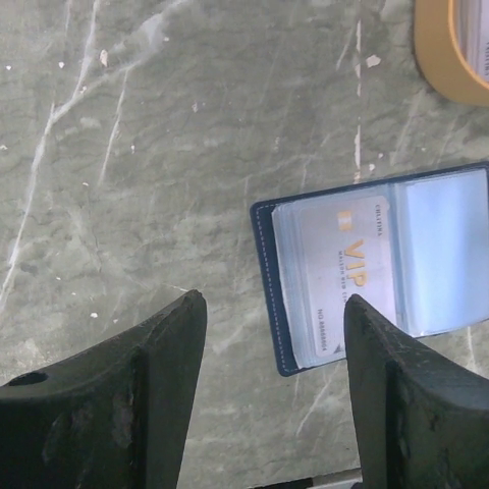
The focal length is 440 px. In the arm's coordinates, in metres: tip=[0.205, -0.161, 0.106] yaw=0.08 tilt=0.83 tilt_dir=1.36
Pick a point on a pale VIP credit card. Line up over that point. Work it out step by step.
Pale VIP credit card: pixel (345, 226)
Spot straight below the gripper: (228, 259)
Error right in the image ≈ 0.063 m
Error up in the image ≈ 0.019 m
Image right, in the arm's axes = (cos(yaw), sin(yaw)) = (cos(0.08), sin(0.08)) = (0.997, 0.080)
Image up, in the arm's axes = (-sin(yaw), cos(yaw)) = (-0.080, 0.997)
Move = error right × image right + error up × image up = 0.063 × (0.997, 0.080) + 0.019 × (-0.080, 0.997) = (0.061, 0.024) m
Target = tip + move = (0.205, -0.161) + (0.061, 0.024) = (0.266, -0.137) m
Distance to move = √(0.061² + 0.024²) = 0.066 m
Already lined up (within 0.02 m)? 0.066 ≥ 0.02, so no
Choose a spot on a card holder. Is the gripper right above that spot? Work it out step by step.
Card holder: pixel (450, 241)
Spot straight below the gripper: (228, 259)
Error right in the image ≈ 0.131 m
Error up in the image ≈ 0.009 m
Image right, in the arm's axes = (cos(yaw), sin(yaw)) = (cos(0.08), sin(0.08)) = (0.997, 0.080)
Image up, in the arm's axes = (-sin(yaw), cos(yaw)) = (-0.080, 0.997)
Move = error right × image right + error up × image up = 0.131 × (0.997, 0.080) + 0.009 × (-0.080, 0.997) = (0.130, 0.019) m
Target = tip + move = (0.205, -0.161) + (0.130, 0.019) = (0.335, -0.142) m
Distance to move = √(0.130² + 0.019²) = 0.131 m
Lined up (within 0.02 m)? 0.131 ≥ 0.02, so no
